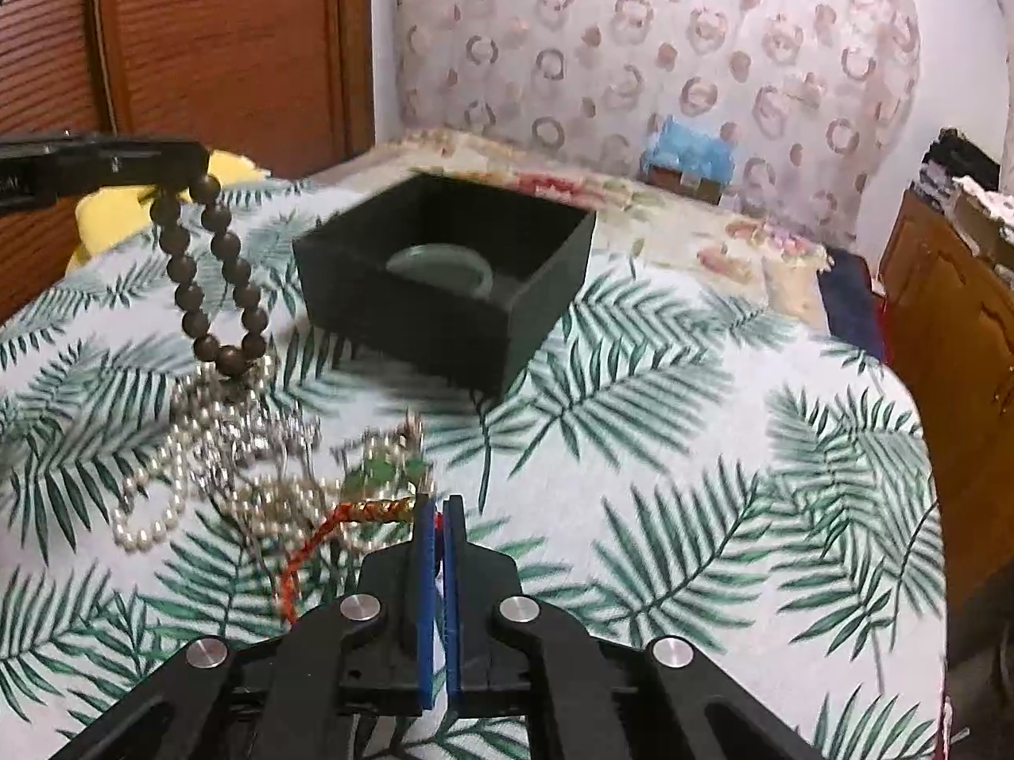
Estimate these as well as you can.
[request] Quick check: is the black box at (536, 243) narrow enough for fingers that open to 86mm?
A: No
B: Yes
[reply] A
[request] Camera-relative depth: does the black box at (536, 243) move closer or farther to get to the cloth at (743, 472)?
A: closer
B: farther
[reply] A
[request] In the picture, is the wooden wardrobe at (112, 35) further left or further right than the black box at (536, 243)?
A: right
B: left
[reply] B
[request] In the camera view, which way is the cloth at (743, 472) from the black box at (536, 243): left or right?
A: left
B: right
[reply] B
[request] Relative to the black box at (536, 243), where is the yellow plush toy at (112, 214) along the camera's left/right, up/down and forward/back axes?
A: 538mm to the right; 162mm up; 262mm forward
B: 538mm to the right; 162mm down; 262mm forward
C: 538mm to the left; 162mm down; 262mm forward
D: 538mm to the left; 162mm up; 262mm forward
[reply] D
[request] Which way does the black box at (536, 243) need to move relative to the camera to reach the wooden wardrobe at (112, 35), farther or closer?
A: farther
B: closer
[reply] A
